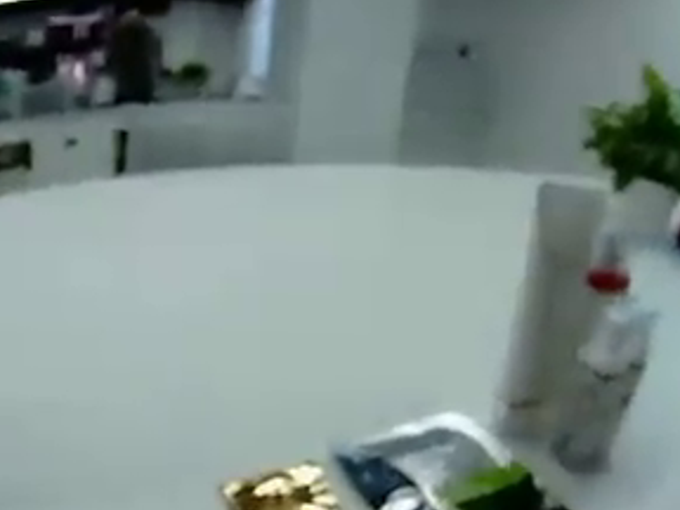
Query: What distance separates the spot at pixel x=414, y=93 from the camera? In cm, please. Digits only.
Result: 362.8
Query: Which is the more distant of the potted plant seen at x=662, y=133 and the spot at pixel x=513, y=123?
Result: spot at pixel x=513, y=123
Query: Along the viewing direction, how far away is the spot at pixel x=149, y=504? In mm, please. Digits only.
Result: 253
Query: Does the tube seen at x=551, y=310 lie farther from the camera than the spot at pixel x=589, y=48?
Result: no
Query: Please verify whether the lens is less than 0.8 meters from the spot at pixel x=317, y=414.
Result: yes
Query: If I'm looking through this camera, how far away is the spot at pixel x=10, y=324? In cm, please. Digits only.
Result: 42.7
